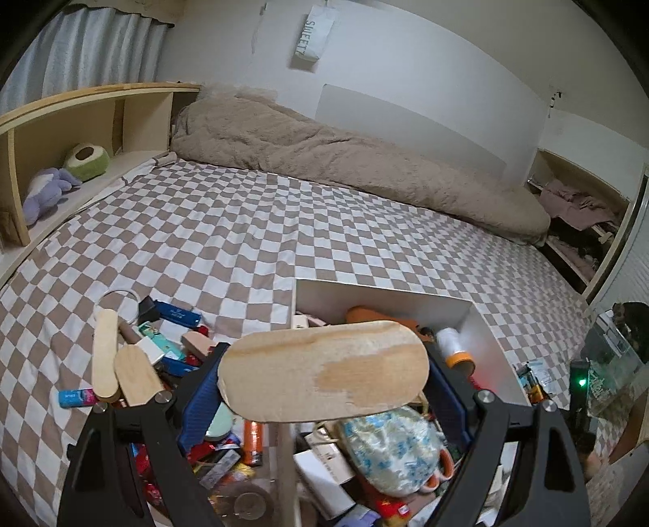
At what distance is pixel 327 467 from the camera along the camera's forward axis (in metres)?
0.164

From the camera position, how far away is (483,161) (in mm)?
1115

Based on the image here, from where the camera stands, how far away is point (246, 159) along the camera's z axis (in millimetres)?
798

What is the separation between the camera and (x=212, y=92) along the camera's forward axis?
78.2cm

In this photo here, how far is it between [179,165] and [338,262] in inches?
26.55

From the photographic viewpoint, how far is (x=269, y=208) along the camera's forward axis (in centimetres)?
62.5

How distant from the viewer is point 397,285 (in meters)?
0.502

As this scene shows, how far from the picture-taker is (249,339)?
3.81 inches

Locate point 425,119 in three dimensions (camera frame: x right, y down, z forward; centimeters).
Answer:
(52.6, -80.6, 99.7)

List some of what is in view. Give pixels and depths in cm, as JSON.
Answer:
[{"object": "white box", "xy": [482, 348], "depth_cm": 28.0}, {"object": "wooden paddle", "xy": [325, 371], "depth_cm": 8.8}, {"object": "floral pouch", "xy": [390, 442], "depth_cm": 15.8}]

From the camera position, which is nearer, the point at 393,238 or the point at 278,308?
the point at 278,308

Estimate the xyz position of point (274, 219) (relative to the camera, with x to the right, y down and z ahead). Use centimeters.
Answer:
(-11.4, -14.5, 59.1)

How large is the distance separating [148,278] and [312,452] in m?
0.351

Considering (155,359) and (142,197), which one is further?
(142,197)

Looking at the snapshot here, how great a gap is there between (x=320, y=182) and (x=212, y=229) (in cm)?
51.6

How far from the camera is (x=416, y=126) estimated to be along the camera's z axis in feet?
3.363

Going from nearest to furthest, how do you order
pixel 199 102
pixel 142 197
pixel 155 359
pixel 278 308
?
1. pixel 155 359
2. pixel 278 308
3. pixel 142 197
4. pixel 199 102

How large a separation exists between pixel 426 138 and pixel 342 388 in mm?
1347
